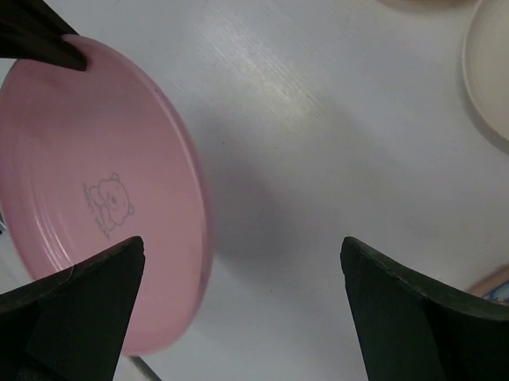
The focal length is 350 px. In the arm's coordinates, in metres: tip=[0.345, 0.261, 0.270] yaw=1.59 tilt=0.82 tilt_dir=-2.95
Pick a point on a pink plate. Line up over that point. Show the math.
Pink plate: pixel (97, 185)
Spot straight below the gripper: (291, 201)
Gap right in the picture ≈ -0.118 m
Gap up in the picture ≈ 0.023 m
Picture right, in the arm's axes = (cos(yaw), sin(yaw)) = (cos(1.59), sin(1.59)) = (-0.019, 1.000)
Picture up, in the arm's axes = (-sin(yaw), cos(yaw)) = (-1.000, -0.019)
Move = gap right · picture right + gap up · picture up = -0.118 · (-0.019, 1.000) + 0.023 · (-1.000, -0.019) = (-0.021, -0.118) m
Target = tip + move = (0.345, 0.261) + (-0.021, -0.118) = (0.324, 0.143) m
Distance to move = √((-0.021)² + (-0.118)²) = 0.120 m
Already lined up (within 0.02 m)? 0.120 ≥ 0.02, so no
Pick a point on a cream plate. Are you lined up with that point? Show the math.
Cream plate: pixel (503, 71)
Spot straight below the gripper: (291, 201)
Gap right in the picture ≈ 0.210 m
Gap up in the picture ≈ 0.134 m
Picture right, in the arm's axes = (cos(yaw), sin(yaw)) = (cos(1.59), sin(1.59)) = (-0.019, 1.000)
Picture up, in the arm's axes = (-sin(yaw), cos(yaw)) = (-1.000, -0.019)
Move = gap right · picture right + gap up · picture up = 0.210 · (-0.019, 1.000) + 0.134 · (-1.000, -0.019) = (-0.138, 0.207) m
Target = tip + move = (0.345, 0.261) + (-0.138, 0.207) = (0.207, 0.468) m
Distance to move = √((-0.138)² + 0.207²) = 0.249 m
Lined up (within 0.02 m)? 0.249 ≥ 0.02, so no
